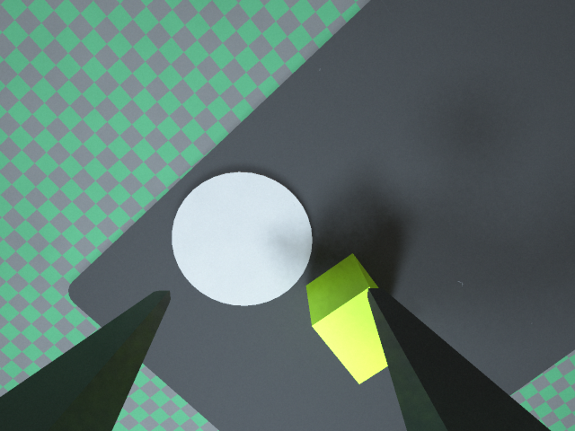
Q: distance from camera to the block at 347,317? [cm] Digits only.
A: 24.7
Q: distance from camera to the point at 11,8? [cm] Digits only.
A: 25.6
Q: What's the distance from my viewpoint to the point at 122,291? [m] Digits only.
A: 0.302
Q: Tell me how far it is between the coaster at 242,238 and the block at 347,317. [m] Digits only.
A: 0.090
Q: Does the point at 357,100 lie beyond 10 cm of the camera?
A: yep
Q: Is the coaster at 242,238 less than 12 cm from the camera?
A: nope
